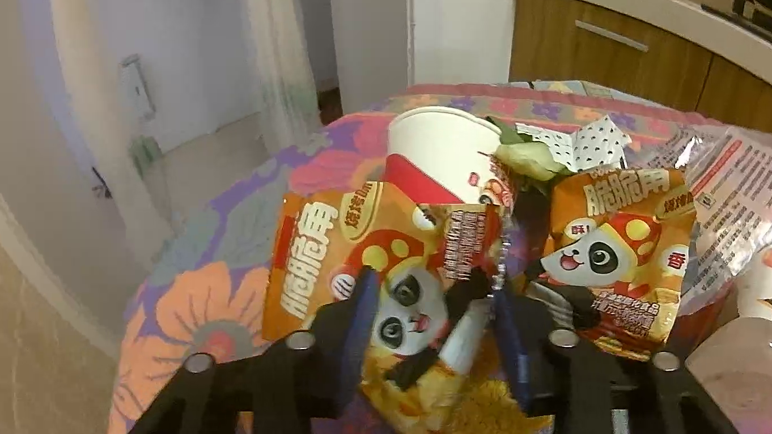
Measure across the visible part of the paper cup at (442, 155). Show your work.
Physical size ≈ 5.2 cm
Endpoints: (387, 153), (494, 157)
Size in the image = √((494 − 387)² + (157 − 153)²) = 107 px
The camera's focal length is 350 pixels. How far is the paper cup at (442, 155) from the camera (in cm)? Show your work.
Distance from the camera = focal length × physical size / size in the image = 350 × 5.2 / 107 = 17.0 cm
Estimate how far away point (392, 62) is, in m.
0.601
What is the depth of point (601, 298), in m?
0.100
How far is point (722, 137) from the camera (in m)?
0.145
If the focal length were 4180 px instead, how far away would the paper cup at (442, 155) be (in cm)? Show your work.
Distance from the camera = focal length × physical size / size in the image = 4180 × 5.2 / 107 = 203.1 cm
